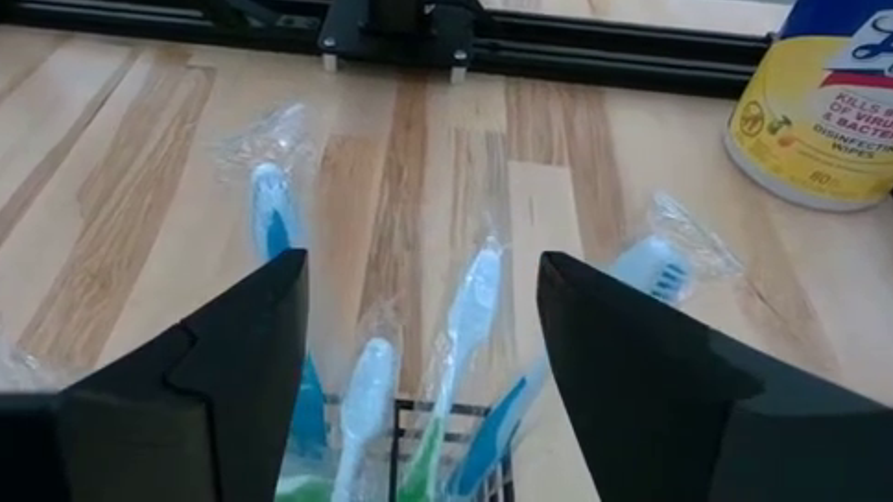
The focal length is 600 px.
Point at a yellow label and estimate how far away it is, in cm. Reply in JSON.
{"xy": [833, 130], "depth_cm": 36.7}
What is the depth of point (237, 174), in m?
0.41
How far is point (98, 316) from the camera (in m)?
0.33
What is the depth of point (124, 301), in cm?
33.7
